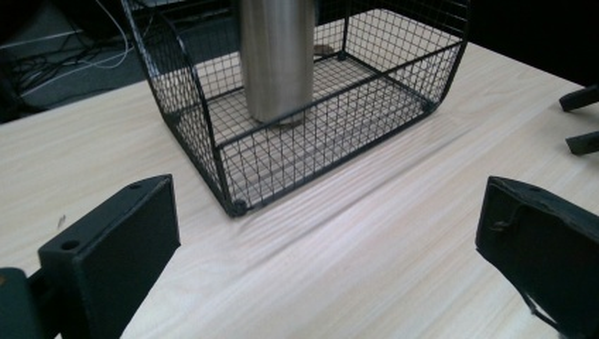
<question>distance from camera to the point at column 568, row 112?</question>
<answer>Maybe 430 mm.</answer>
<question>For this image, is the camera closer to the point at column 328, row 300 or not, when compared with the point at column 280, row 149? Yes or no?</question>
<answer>yes</answer>
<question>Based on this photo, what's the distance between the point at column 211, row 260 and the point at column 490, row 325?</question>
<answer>They're about 233 mm apart.</answer>
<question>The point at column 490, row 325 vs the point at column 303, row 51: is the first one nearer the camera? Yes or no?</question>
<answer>yes</answer>
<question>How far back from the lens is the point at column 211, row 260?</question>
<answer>The point at column 211, row 260 sits about 273 mm away.</answer>
